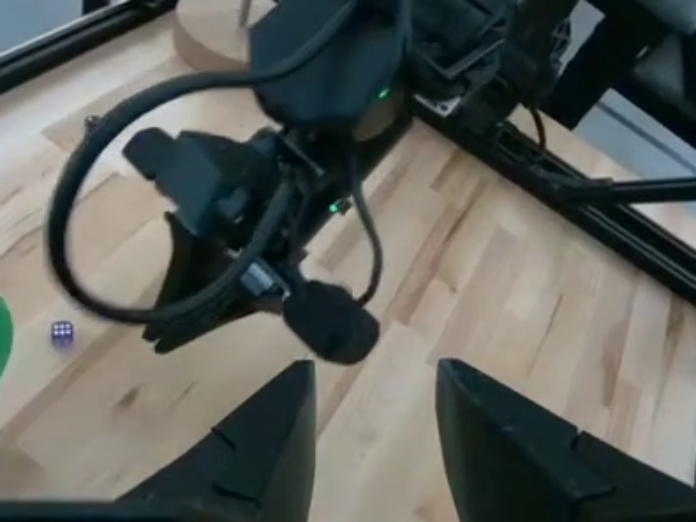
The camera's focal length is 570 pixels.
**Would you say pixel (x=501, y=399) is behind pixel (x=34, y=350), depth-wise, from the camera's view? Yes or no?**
No.

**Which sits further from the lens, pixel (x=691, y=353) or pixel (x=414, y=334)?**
Pixel (x=691, y=353).

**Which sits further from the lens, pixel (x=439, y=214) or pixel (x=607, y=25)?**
Pixel (x=607, y=25).

